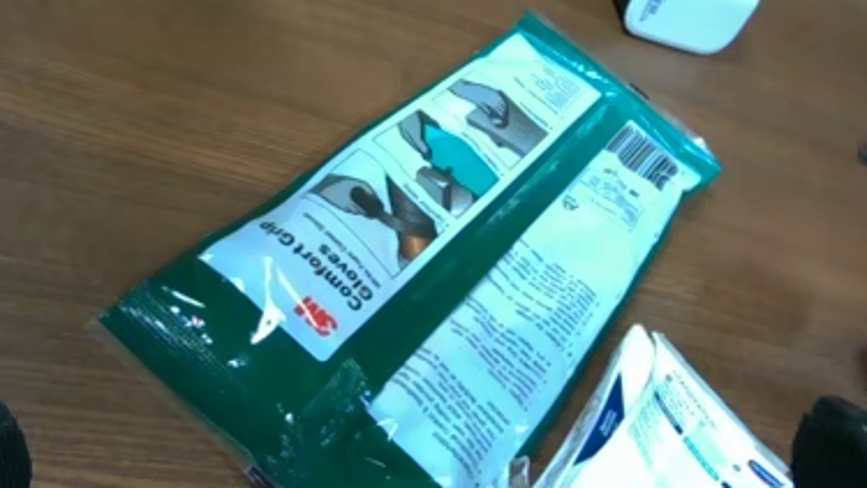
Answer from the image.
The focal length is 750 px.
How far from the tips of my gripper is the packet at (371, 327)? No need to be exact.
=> 18 centimetres
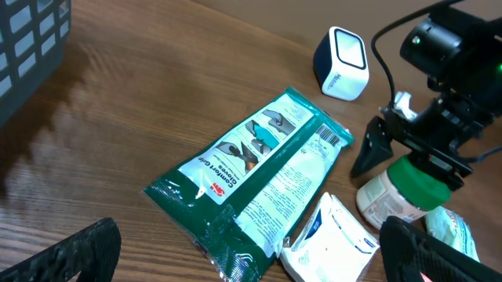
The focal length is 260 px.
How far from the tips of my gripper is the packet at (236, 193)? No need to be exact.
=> 18 centimetres
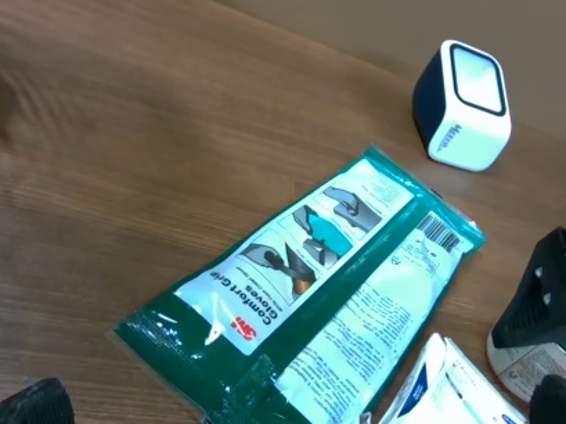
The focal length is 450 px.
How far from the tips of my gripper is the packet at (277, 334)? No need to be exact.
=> 18 centimetres
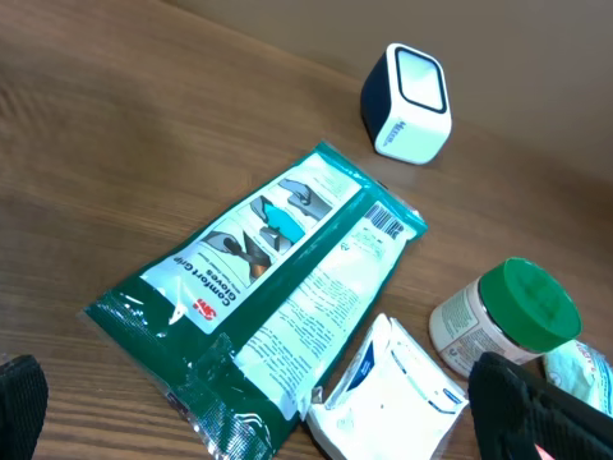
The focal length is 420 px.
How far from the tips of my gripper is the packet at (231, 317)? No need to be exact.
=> 18 centimetres
